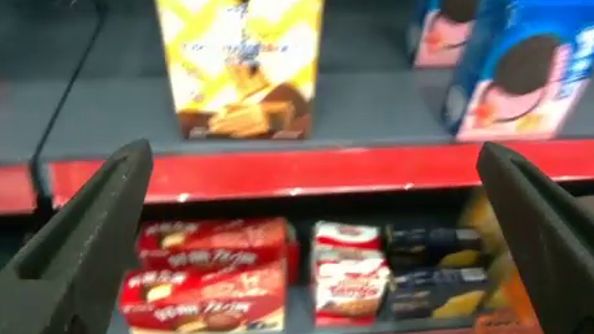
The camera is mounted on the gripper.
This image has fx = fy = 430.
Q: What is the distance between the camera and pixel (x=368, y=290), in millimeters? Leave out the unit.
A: 713
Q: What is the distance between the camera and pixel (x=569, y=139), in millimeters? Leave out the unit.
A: 444
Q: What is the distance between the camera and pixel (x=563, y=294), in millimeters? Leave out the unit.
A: 89
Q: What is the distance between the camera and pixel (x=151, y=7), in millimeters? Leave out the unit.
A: 606
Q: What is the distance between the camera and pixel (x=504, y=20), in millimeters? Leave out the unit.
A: 338
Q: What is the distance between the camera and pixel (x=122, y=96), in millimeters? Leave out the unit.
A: 443
